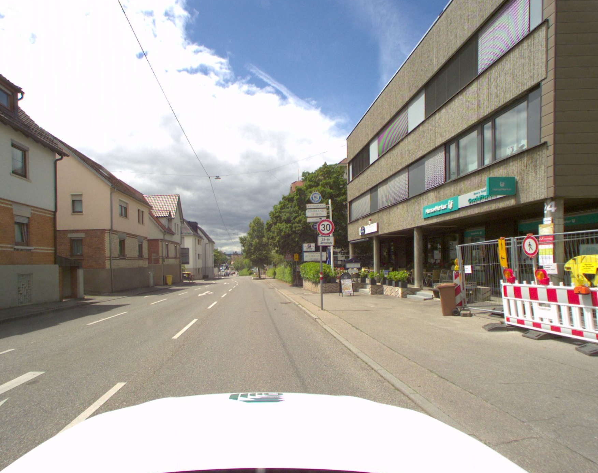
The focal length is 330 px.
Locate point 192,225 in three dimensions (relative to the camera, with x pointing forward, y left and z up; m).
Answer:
(62.84, 21.08, 2.17)

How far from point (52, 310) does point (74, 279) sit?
6315 mm

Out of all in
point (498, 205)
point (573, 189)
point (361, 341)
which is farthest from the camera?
point (498, 205)

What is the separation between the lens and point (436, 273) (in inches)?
691

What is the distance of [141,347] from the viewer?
610 cm

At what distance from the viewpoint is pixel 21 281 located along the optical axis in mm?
12612

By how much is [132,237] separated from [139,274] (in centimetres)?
338

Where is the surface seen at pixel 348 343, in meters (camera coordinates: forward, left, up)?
(6.81, -0.96, -2.17)

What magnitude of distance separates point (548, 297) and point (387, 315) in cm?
400

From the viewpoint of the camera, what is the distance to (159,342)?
6.56 metres

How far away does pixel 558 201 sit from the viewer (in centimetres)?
950

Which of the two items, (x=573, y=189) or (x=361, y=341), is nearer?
(x=361, y=341)

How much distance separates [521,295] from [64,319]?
12817 millimetres

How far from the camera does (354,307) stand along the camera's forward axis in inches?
493

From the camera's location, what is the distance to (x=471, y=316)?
9.75m

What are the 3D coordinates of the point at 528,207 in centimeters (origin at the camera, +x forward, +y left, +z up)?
(1125, -679, 81)

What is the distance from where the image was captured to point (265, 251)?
190 ft

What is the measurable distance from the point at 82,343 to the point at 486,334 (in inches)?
341

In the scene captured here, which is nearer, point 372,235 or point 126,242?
point 372,235

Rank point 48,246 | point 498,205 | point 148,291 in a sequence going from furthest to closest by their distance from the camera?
point 148,291
point 48,246
point 498,205

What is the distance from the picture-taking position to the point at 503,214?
12979mm

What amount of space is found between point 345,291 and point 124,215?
61.7 feet

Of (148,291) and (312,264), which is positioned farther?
(148,291)
